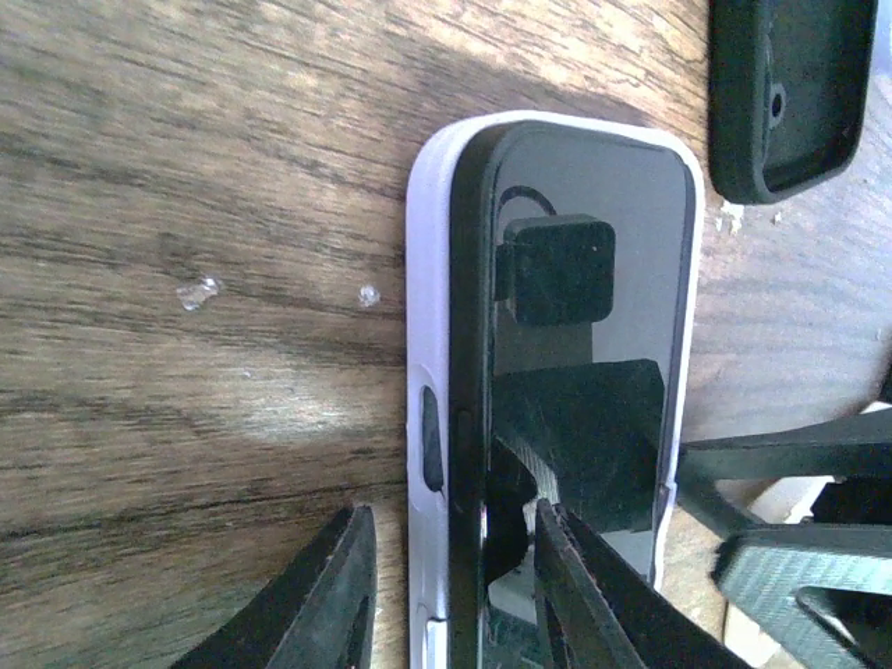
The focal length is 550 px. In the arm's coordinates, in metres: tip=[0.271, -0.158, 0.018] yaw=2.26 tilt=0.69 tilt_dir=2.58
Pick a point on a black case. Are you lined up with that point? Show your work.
Black case: pixel (788, 59)
Spot straight below the gripper: (455, 538)
Gap right in the image ≈ 0.125 m
Gap up in the image ≈ 0.095 m
Image right, in the arm's axes = (cos(yaw), sin(yaw)) = (cos(2.26), sin(2.26)) = (-0.636, 0.772)
Image up, in the arm's axes = (-sin(yaw), cos(yaw)) = (-0.772, -0.636)
Move = gap right × image right + gap up × image up = 0.125 × (-0.636, 0.772) + 0.095 × (-0.772, -0.636) = (-0.153, 0.036) m
Goal = tip + move = (0.271, -0.158) + (-0.153, 0.036) = (0.118, -0.122) m
Distance to move = √((-0.153)² + 0.036²) = 0.157 m
Lined up (within 0.02 m)? 0.157 ≥ 0.02, so no
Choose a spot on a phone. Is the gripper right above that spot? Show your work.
Phone: pixel (552, 223)
Spot straight below the gripper: (455, 538)
Gap right in the image ≈ 0.018 m
Gap up in the image ≈ 0.053 m
Image right, in the arm's axes = (cos(yaw), sin(yaw)) = (cos(2.26), sin(2.26)) = (-0.636, 0.772)
Image up, in the arm's axes = (-sin(yaw), cos(yaw)) = (-0.772, -0.636)
Move = gap right × image right + gap up × image up = 0.018 × (-0.636, 0.772) + 0.053 × (-0.772, -0.636) = (-0.052, -0.020) m
Goal = tip + move = (0.271, -0.158) + (-0.052, -0.020) = (0.219, -0.178) m
Distance to move = √((-0.052)² + (-0.020)²) = 0.056 m
Lined up (within 0.02 m)? 0.056 ≥ 0.02, so no
